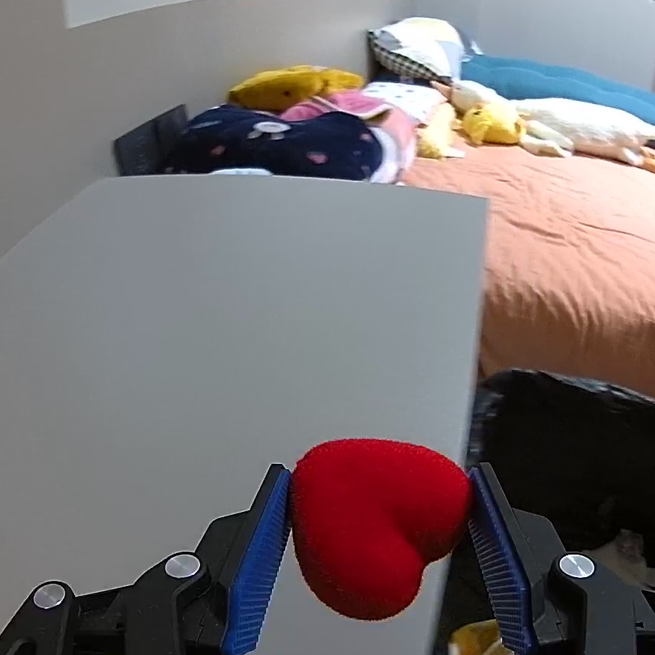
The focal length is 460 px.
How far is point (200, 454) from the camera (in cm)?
22.1
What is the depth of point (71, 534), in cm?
18.3
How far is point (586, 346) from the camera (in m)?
0.825
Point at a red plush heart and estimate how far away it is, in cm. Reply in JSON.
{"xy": [378, 511], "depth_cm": 10.4}
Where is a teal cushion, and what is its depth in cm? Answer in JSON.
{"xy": [515, 78], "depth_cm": 150.6}
